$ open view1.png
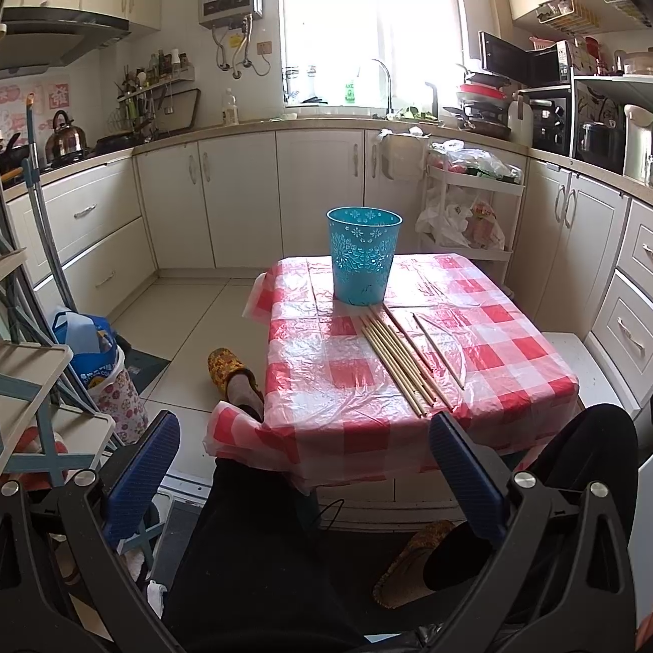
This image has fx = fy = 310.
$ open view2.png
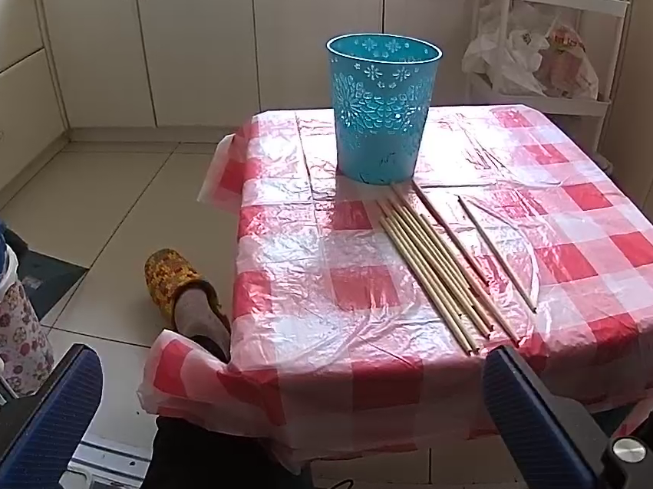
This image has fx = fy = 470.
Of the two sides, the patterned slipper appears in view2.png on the left.
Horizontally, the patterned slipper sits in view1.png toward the left.
